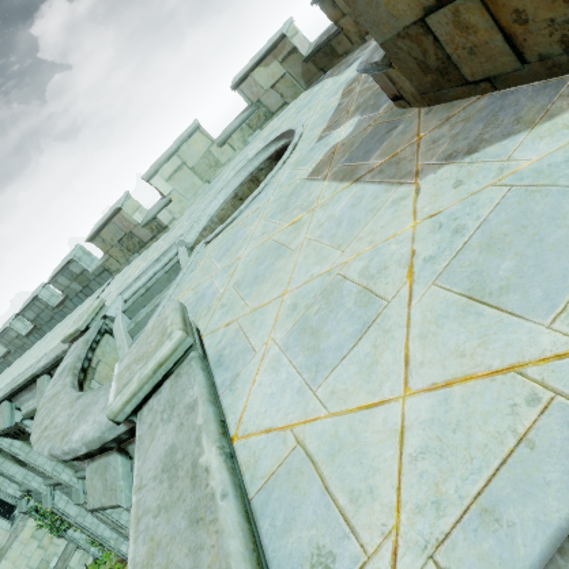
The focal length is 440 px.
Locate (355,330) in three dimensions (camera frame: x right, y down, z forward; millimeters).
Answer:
(410, 241, 2556)

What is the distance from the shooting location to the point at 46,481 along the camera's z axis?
20.5 metres

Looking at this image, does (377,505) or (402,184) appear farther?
(402,184)

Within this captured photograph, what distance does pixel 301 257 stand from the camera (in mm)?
3827

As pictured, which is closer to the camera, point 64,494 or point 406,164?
point 406,164

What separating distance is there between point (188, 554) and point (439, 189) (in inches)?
96.7

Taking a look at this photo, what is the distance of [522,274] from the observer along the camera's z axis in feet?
6.26

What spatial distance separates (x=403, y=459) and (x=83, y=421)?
427cm

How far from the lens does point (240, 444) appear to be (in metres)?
2.70

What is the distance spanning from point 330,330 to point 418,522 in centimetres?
128

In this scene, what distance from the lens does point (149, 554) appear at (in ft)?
7.80

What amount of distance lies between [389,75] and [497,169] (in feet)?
6.55

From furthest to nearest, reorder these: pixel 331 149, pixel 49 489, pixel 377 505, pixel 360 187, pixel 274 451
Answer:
pixel 49 489, pixel 331 149, pixel 360 187, pixel 274 451, pixel 377 505

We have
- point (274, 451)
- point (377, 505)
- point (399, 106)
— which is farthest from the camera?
point (399, 106)

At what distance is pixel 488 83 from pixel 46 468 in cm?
2000

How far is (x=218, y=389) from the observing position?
3370 mm

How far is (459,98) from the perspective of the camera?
11.5 ft

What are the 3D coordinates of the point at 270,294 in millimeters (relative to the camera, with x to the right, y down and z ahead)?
(-123, 61, 3813)

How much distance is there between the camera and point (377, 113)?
4.94m

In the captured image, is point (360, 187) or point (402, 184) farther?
point (360, 187)

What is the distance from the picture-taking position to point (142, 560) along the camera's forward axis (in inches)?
94.2

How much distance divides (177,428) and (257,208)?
373 centimetres

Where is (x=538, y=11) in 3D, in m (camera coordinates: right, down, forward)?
(1.47, -1.58, 2.34)
